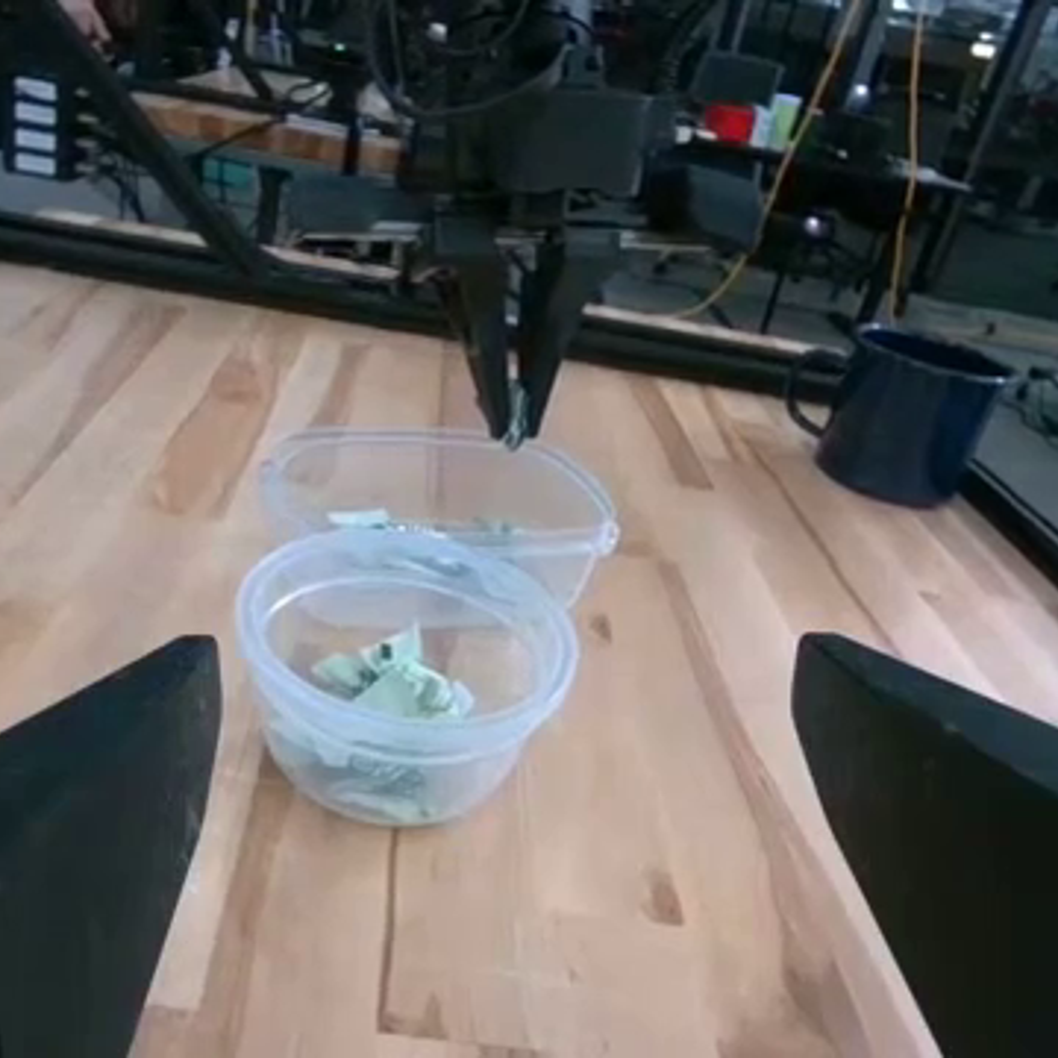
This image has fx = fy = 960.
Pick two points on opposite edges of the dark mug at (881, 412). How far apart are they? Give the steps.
Real size ≈ 11.0 cm
Edge pixels: (847, 486), (917, 337)
Apparent size = √((917 - 847)² + (486 - 337)²) = 165 px
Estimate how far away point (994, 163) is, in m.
3.750
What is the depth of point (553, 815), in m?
0.309
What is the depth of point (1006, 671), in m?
0.439
